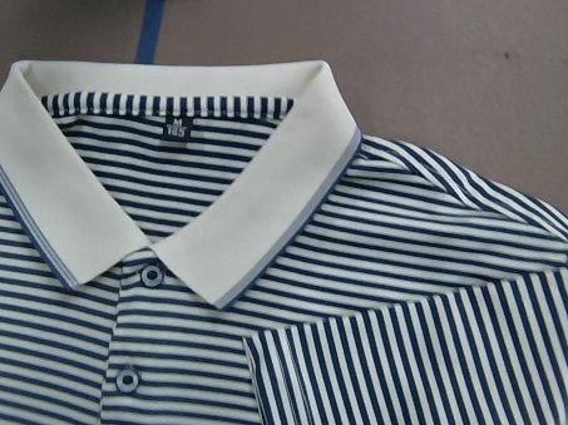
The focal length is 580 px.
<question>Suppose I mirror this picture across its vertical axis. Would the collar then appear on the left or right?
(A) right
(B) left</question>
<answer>A</answer>
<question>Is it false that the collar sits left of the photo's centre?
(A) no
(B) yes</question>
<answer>A</answer>
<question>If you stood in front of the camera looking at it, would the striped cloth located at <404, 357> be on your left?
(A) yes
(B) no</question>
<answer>A</answer>
